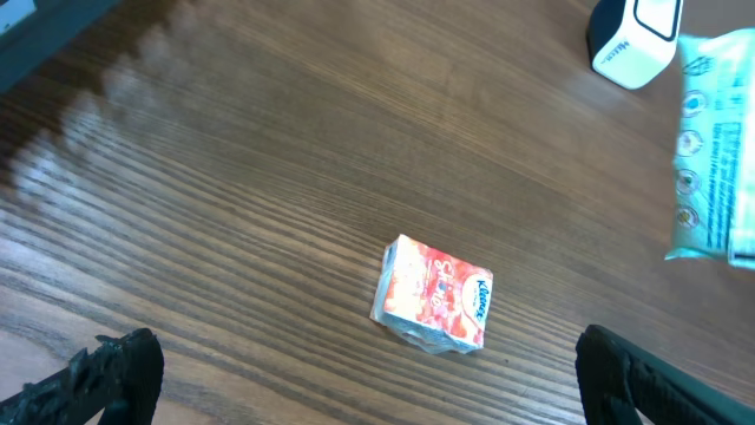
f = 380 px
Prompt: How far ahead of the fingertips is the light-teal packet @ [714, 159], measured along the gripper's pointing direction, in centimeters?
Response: 10 cm.

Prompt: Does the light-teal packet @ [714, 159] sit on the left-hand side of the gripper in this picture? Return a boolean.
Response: False

